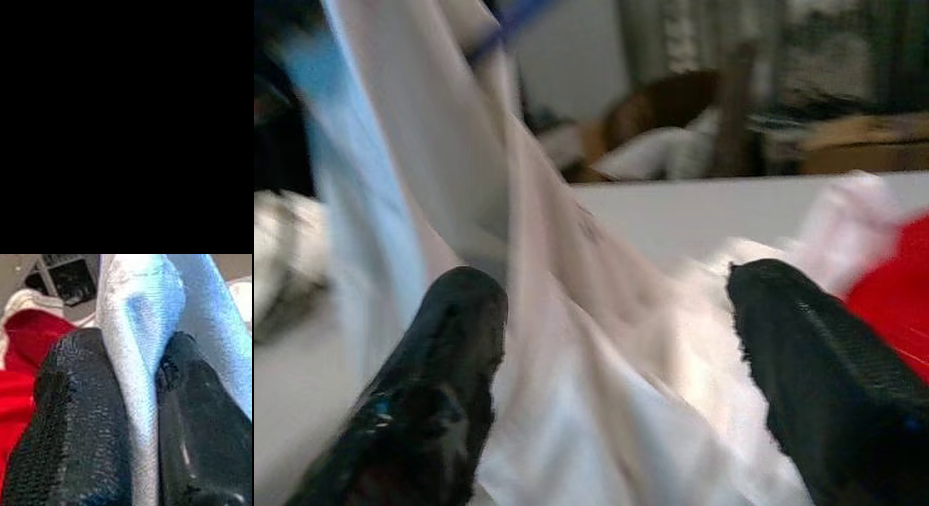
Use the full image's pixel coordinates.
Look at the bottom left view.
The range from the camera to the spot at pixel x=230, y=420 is 7 cm.
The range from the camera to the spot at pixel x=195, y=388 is 7 cm.
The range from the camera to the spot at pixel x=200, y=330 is 10 cm.
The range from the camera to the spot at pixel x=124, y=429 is 7 cm.
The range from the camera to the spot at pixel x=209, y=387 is 7 cm.
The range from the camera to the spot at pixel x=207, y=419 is 7 cm.
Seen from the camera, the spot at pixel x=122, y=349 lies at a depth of 7 cm.
